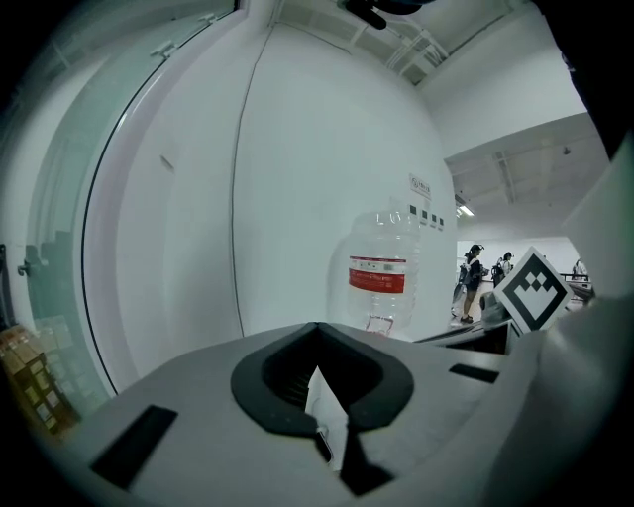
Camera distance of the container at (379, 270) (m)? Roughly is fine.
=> Approximately 0.40 m.
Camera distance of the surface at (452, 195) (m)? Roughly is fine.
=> Approximately 1.11 m.
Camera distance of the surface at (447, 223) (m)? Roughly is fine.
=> Approximately 1.02 m.
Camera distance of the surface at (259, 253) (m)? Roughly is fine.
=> Approximately 0.49 m.
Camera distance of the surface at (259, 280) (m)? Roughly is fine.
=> Approximately 0.48 m.
